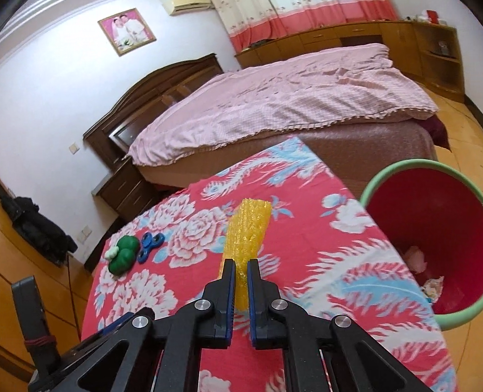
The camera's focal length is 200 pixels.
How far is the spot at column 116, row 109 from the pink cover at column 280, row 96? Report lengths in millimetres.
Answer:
1689 mm.
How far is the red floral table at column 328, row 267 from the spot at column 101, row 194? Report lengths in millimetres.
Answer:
1712 mm.
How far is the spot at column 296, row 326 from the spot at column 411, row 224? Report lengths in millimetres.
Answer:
375 mm.
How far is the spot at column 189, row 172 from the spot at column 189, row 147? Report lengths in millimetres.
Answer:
185 mm.
